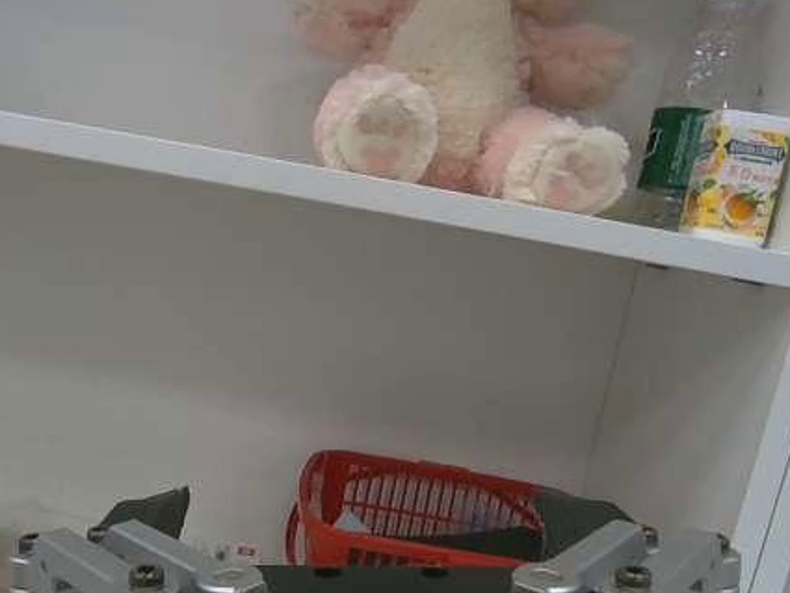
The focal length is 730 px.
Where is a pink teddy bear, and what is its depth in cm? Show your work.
Position in the image: (458, 38)
Edge pixels: (315, 49), (629, 49)
Span in the image = 629 - 315 = 314 px
True span ~ 21.9 cm
Distance = focal length * true span / span in the image = 730 * 21.9 / 314 = 50.9 cm
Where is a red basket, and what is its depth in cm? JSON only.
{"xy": [404, 499], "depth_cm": 66.0}
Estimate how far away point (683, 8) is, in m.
0.592
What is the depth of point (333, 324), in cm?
64.9
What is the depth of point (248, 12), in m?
0.608
